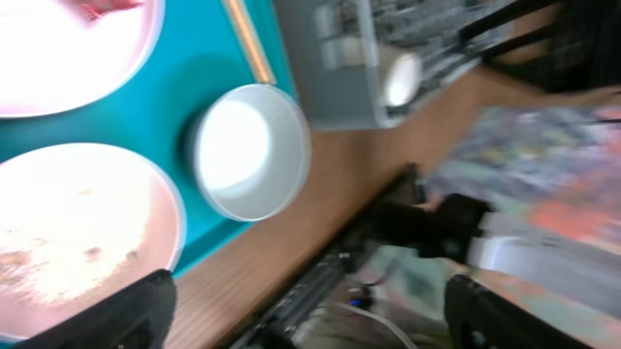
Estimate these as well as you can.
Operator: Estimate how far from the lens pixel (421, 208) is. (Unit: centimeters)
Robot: Roughly 44.5 centimeters
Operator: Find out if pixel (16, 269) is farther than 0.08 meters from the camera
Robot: Yes
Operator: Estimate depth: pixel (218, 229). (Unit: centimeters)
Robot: Roughly 30.7 centimeters
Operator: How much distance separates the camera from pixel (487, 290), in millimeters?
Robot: Roughly 79 millimeters
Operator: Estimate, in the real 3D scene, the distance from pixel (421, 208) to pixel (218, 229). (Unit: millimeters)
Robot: Roughly 282 millimeters
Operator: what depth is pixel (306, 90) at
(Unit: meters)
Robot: Roughly 0.361 meters
